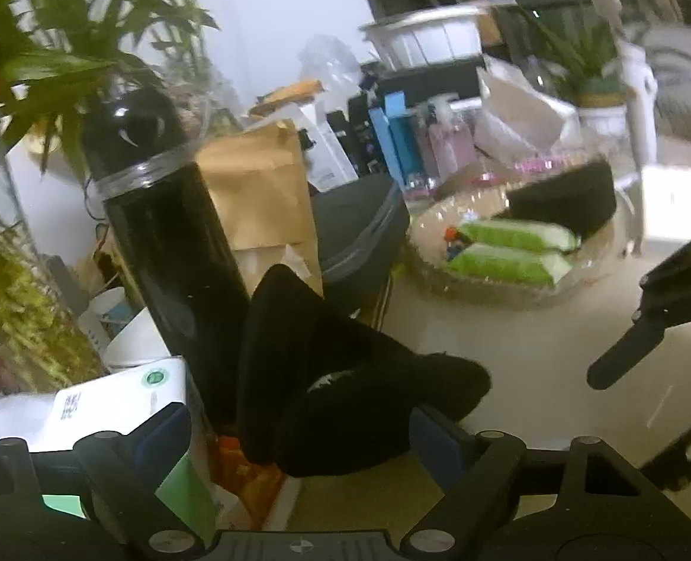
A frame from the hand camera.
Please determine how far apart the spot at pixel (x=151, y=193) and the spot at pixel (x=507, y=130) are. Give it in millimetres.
570

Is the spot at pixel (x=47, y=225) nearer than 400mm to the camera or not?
no

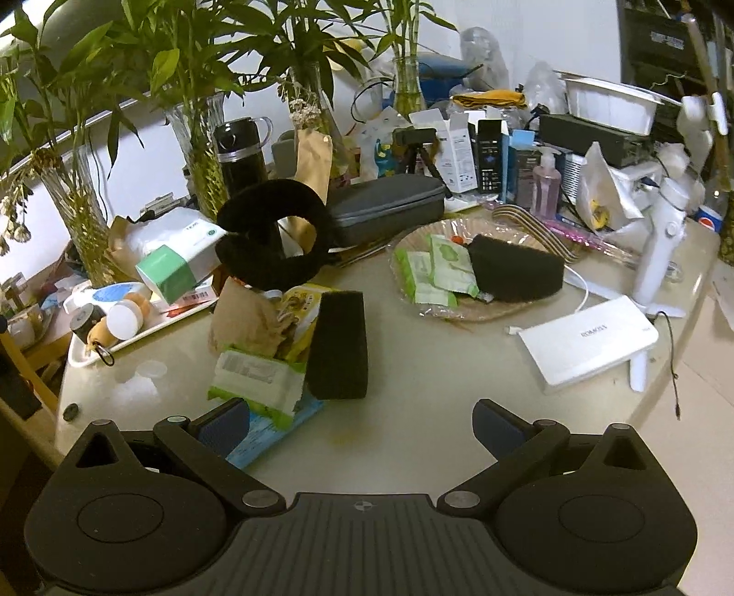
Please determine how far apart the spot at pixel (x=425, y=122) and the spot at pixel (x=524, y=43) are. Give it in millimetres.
915

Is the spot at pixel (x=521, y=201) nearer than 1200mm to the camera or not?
yes

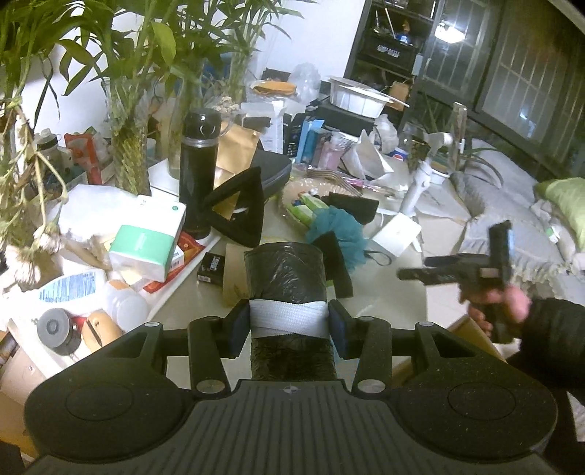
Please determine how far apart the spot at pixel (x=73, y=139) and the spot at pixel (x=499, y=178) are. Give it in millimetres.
2300

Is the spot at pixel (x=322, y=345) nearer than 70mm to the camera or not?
no

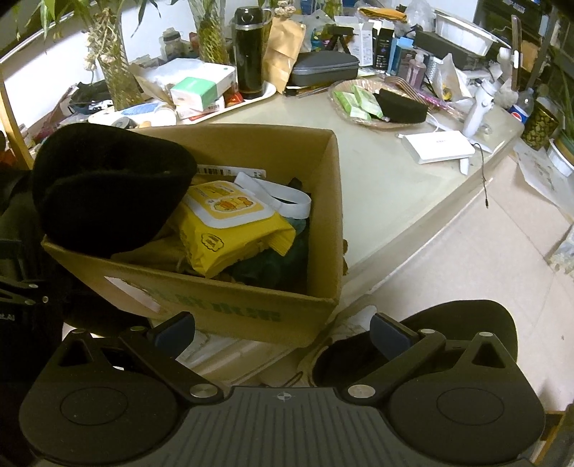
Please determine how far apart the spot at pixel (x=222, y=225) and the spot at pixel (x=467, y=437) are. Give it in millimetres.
189

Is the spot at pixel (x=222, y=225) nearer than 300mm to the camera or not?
yes

